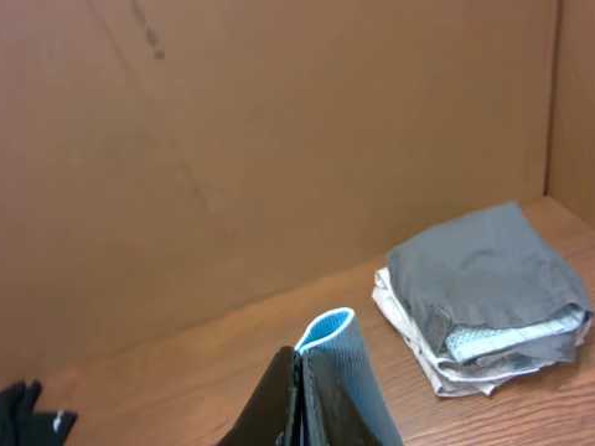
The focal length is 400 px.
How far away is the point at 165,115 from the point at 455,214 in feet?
1.994

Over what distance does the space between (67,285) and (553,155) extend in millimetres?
976

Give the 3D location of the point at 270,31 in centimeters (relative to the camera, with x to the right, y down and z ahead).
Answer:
(-3.8, -27.3, 56.9)

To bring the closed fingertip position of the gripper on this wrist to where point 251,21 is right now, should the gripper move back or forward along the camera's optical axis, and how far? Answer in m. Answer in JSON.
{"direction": "forward", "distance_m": 0.462}

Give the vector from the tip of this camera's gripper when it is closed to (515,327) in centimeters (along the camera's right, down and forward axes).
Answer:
(30.9, 11.4, 47.1)

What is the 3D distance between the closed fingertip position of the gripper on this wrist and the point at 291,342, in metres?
0.708

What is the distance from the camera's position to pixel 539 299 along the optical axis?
58.7 cm

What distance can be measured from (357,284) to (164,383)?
0.434 metres

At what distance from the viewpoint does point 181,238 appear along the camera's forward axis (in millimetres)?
747

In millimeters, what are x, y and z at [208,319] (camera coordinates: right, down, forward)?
(-195, 212, 890)

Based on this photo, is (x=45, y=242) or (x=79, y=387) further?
(x=79, y=387)

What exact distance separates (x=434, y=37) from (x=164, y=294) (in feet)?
2.235

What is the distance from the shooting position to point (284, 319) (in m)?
0.827

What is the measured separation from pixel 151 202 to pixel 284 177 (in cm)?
23.2

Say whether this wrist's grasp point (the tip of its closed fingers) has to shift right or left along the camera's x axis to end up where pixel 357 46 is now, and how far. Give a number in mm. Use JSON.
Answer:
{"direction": "right", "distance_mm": 91}

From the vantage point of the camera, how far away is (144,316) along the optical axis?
84.9 centimetres

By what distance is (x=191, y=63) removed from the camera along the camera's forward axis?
1.882ft

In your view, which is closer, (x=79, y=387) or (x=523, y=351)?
(x=523, y=351)

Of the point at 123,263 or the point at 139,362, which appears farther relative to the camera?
the point at 139,362

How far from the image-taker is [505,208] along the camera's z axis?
0.715 m

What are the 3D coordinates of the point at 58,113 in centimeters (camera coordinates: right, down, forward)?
(-34.2, -15.7, 57.4)

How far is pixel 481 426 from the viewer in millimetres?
563

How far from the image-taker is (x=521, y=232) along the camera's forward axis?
26.72 inches

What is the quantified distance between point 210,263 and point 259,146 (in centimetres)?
26.7

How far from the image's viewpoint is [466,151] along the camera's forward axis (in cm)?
76.0

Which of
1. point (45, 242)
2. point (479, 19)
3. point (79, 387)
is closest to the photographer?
point (479, 19)

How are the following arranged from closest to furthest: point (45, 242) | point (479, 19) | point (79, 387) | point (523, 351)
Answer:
point (523, 351) → point (479, 19) → point (45, 242) → point (79, 387)
